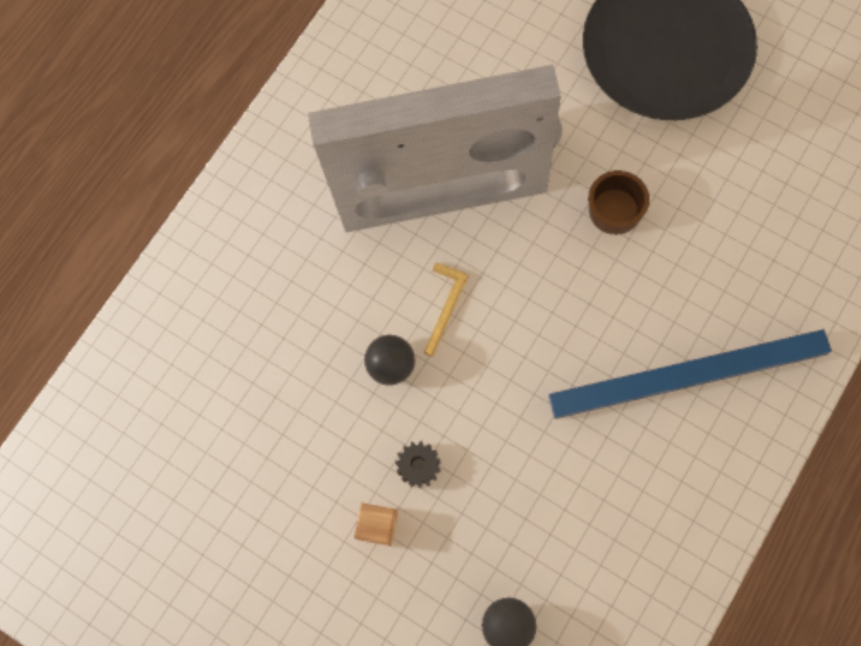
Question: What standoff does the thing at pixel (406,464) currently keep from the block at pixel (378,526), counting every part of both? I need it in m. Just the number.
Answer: 0.02

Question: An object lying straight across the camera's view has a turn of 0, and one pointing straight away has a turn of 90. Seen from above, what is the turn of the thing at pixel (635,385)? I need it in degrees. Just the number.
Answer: 13

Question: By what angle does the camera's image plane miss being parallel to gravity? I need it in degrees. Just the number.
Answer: 74

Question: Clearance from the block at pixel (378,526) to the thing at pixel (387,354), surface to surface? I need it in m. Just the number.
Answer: 0.10

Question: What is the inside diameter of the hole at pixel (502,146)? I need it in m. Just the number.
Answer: 0.05

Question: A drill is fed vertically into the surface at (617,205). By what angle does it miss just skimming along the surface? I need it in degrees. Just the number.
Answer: 90

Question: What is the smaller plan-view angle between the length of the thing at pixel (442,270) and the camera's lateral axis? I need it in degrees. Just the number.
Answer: 67

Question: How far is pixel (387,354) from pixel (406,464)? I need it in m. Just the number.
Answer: 0.09

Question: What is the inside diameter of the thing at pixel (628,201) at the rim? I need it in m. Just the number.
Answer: 0.04

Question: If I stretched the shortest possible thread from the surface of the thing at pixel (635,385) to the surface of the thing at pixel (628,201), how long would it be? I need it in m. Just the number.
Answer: 0.12

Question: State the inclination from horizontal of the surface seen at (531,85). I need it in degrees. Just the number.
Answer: 0

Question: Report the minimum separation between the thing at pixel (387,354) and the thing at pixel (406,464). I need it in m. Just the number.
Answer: 0.05

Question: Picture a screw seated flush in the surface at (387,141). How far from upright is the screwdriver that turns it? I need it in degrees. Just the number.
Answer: 90

